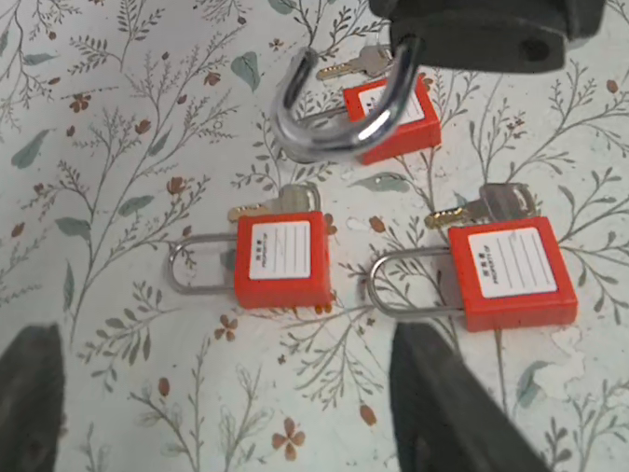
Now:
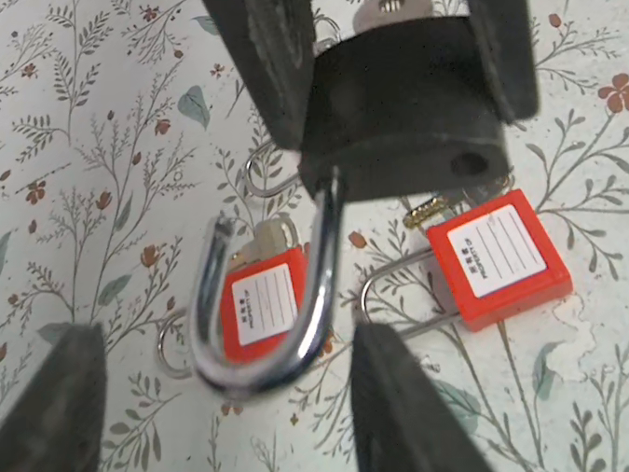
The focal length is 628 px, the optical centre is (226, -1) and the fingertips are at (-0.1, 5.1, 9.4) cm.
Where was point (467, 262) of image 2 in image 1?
[481, 265]
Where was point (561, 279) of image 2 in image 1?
[568, 305]
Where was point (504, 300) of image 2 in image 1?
[509, 308]
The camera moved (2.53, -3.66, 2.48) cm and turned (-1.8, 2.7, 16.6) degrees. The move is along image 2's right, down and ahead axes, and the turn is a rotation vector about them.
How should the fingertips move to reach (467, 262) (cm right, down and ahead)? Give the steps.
Match in image 1: (481, 265)
Lens distortion: small
Without the rotation = (481, 265) rotated by (1.8, -2.7, -16.6) degrees = (505, 161)
Disparity in y = 161 − 262 = -101 px
Pixels from centre = 161 − (-1) = 162 px
Depth = (focal length × move down − pixels from centre × move ahead) ÷ disparity = (628 × (-3.66) − 162 × 2.48) ÷ (-101) = (-2298.48 − 401.76) ÷ (-101) = -2700.24 ÷ (-101) = 26.7 cm
Right of the camera ≈ 10.3 cm
Down from the camera ≈ 10.5 cm
Offset = (right, down, depth) − fingertips = (10.3, 10.5, 26.7) − (-0.1, 5.1, 9.4) = (10.4, 5.4, 17.3) cm
Between the fingers? no
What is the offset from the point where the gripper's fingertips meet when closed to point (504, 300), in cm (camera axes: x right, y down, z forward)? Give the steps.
Match in image 1: (509, 308)
Lens distortion: small
Without the rotation = (509, 308) rotated by (1.8, -2.7, -16.6) degrees = (542, 192)
Disparity in y = 192 − 300 = -108 px
Pixels from centre = 192 − (-1) = 193 px
Depth = (focal length × move down − pixels from centre × move ahead) ÷ disparity = (628 × (-3.66) − 193 × 2.48) ÷ (-108) = (-2298.48 − 478.64) ÷ (-108) = -2777.12 ÷ (-108) = 25.7 cm
Right of the camera ≈ 11.5 cm
Down from the camera ≈ 11.6 cm
Offset = (right, down, depth) − fingertips = (11.5, 11.6, 25.7) − (-0.1, 5.1, 9.4) = (11.6, 6.5, 16.3) cm
Between the fingers? no
